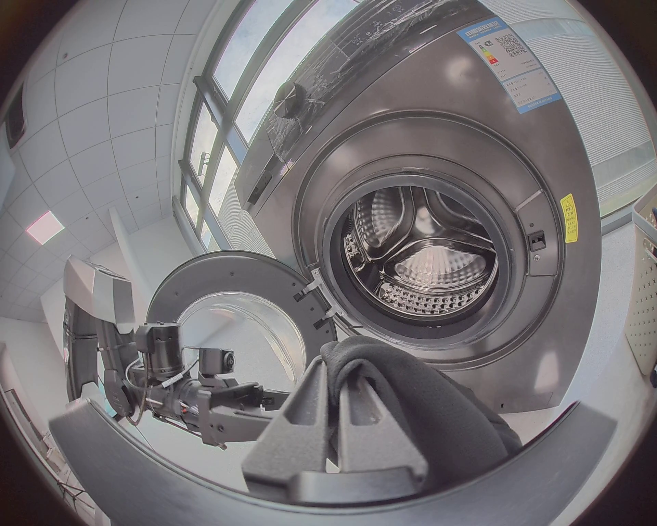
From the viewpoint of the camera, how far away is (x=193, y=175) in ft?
7.275

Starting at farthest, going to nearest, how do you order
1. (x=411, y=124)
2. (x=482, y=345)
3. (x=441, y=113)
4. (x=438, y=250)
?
(x=438, y=250) > (x=482, y=345) > (x=411, y=124) > (x=441, y=113)

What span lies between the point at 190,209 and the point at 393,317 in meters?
3.895

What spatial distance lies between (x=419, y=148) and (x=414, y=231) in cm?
35.4

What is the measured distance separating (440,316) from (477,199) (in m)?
0.258

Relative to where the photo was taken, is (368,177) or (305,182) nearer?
(368,177)

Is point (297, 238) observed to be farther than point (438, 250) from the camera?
No

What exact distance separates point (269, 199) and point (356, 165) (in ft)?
0.680

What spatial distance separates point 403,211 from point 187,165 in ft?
10.911

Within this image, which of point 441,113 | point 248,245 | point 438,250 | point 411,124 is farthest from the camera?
point 248,245

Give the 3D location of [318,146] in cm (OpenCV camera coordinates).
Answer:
(-1.6, -17.3, 23.4)

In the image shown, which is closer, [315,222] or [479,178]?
[479,178]

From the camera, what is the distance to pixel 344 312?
40.1 cm

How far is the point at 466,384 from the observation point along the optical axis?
0.885 ft

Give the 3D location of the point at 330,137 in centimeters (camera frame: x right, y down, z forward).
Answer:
(0.2, -17.6, 21.7)

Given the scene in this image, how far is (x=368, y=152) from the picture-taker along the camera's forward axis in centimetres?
20.9

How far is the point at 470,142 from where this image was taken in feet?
0.439

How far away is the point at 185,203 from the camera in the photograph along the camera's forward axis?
2.832m

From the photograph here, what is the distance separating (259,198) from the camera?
1.231ft

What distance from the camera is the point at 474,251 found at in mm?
413

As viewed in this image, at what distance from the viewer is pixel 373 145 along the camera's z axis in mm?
199

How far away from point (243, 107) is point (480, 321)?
79.77 inches

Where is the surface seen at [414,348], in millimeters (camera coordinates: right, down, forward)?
(178, 178, 324)
